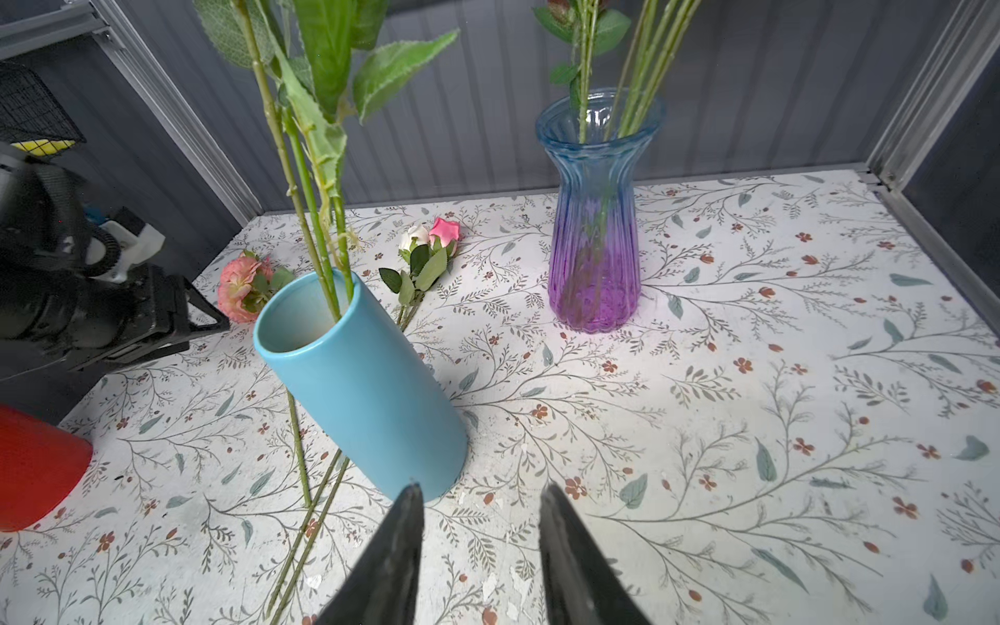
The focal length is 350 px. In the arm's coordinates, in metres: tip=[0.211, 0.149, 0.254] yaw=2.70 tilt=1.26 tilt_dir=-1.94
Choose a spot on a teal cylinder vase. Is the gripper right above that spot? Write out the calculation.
Teal cylinder vase: pixel (352, 370)
Going straight down, the gripper lands at: (551, 616)
Gap right in the picture: about -0.089 m
Gap up in the picture: about 0.093 m
Picture right, in the arm's axes = (cos(yaw), sin(yaw)) = (cos(2.70), sin(2.70)) = (-0.904, 0.427)
Picture up, in the arm's axes = (-sin(yaw), cos(yaw)) = (-0.427, -0.904)
Move = gap right * picture right + gap up * picture up = -0.089 * (-0.904, 0.427) + 0.093 * (-0.427, -0.904) = (0.041, -0.122) m
New position = tip + move = (0.211, 0.149) + (0.041, -0.122) = (0.252, 0.027) m
Length of the move = sqrt(0.041^2 + (-0.122)^2) = 0.129 m
Lined up (within 0.02 m)? 0.129 >= 0.02, so no
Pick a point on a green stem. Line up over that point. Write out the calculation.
Green stem: pixel (297, 435)
Going straight down, the gripper lands at: (551, 616)
Gap right in the picture: about -0.272 m
Gap up in the picture: about 0.163 m
Picture right, in the arm's axes = (cos(yaw), sin(yaw)) = (cos(2.70), sin(2.70)) = (-0.904, 0.427)
Picture up, in the arm's axes = (-sin(yaw), cos(yaw)) = (-0.427, -0.904)
Move = gap right * picture right + gap up * picture up = -0.272 * (-0.904, 0.427) + 0.163 * (-0.427, -0.904) = (0.176, -0.263) m
New position = tip + move = (0.211, 0.149) + (0.176, -0.263) = (0.387, -0.114) m
Length of the move = sqrt(0.176^2 + (-0.263)^2) = 0.316 m
Lined up to begin with (within 0.02 m)? 0.316 >= 0.02, so no
